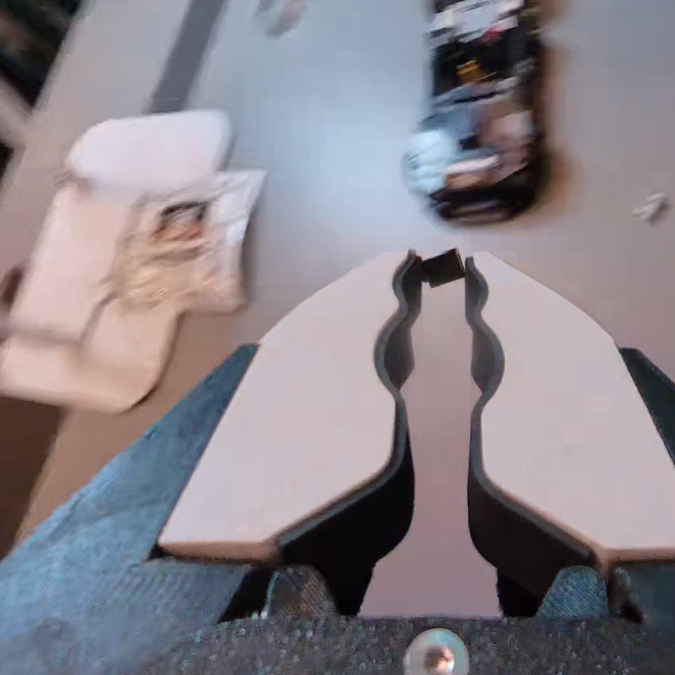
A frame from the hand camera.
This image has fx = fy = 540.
Depth of the surface at (322, 250) from the viewer? (Unit: cm) Answer: About 35.0 cm
Let me know the depth of the surface at (42, 499). (Unit: cm) Answer: About 43.0 cm
Can you tell me whether the surface at (402, 90) or the surface at (51, 502) is closer to the camera? Answer: The surface at (402, 90)
quick q: the surface at (366, 28) under 20 cm from the cam? Write 1 for yes and 0 for no. Answer: 0
The surface at (42, 499) to the surface at (345, 423), how far? (Unit: cm) Answer: About 41.0 cm
How far from the camera would you say the surface at (345, 423) is? (Unit: cm) Answer: About 8.1 cm
Taking 16 cm as the threshold, is the surface at (393, 449) beyond it from the camera? Write 1 for yes and 0 for no. Answer: 0
